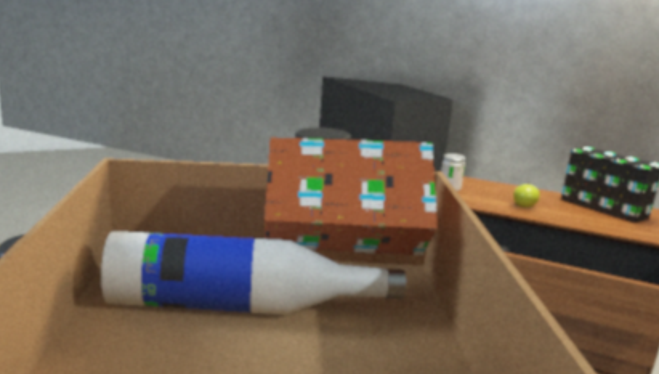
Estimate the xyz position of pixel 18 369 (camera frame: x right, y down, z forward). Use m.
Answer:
(-0.256, 0.152, 0.501)

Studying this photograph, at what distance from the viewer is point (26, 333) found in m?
0.517

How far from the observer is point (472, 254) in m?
0.633

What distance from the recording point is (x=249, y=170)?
30.67 inches

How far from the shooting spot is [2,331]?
0.468m

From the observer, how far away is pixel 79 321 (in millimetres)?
618

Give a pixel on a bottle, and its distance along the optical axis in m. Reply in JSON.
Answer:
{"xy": [231, 275], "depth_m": 0.630}

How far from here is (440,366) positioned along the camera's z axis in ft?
1.993

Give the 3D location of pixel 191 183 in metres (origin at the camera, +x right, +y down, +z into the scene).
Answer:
(-0.166, -0.004, 0.779)

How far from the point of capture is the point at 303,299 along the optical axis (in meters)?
0.647

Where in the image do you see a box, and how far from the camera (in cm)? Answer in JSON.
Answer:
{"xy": [351, 195], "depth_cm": 66.9}

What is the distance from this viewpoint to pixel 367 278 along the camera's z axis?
26.13 inches
